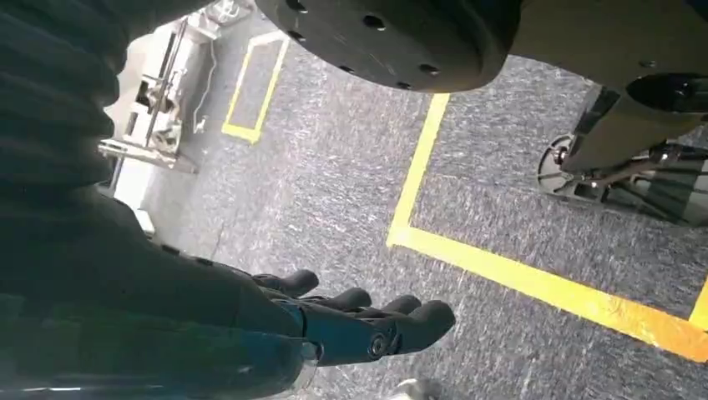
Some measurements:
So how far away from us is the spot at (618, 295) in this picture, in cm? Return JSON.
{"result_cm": 40.1}

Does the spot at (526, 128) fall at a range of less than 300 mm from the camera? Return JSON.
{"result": false}

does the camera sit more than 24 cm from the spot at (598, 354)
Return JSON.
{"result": true}

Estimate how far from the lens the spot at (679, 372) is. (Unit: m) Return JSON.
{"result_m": 0.351}

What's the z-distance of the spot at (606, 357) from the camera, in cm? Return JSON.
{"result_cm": 39.3}

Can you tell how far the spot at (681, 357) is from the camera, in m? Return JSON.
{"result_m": 0.352}

